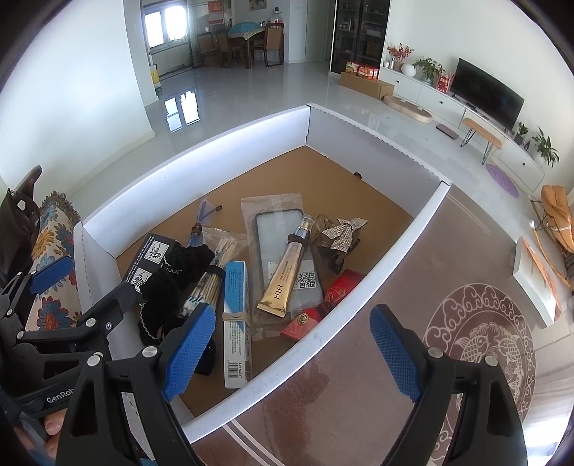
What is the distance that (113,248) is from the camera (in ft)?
0.860

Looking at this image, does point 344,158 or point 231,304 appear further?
point 344,158

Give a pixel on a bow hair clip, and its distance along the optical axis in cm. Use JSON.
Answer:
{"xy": [341, 229], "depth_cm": 25.3}

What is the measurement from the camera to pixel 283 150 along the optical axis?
1.344 feet

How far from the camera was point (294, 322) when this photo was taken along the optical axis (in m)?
0.215

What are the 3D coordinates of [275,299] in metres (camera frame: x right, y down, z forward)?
(-0.016, 0.058, 0.237)

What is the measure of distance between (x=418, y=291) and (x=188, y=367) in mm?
312

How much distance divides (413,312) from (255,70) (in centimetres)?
415.2

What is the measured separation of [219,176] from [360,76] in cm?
284.8

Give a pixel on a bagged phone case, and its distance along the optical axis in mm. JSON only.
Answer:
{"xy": [276, 222], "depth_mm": 306}

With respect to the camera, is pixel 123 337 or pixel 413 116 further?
pixel 413 116

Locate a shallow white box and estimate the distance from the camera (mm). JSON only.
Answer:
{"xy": [201, 161], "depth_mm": 298}

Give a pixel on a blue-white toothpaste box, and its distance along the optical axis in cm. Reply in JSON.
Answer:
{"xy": [235, 308], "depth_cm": 20.7}

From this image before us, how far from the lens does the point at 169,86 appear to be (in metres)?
2.682

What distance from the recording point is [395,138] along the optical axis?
156.5 cm

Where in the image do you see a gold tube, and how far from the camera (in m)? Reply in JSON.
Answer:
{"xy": [283, 280], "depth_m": 0.247}

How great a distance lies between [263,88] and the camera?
222.9 centimetres

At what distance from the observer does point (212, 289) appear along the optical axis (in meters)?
0.232

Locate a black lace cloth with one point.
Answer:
[172,283]

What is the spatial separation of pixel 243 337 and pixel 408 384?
16.1cm

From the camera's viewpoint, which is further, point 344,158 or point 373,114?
point 373,114

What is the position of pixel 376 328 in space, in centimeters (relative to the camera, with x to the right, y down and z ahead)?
(4.3, 4.1, 9.9)

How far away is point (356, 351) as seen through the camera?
0.794 ft
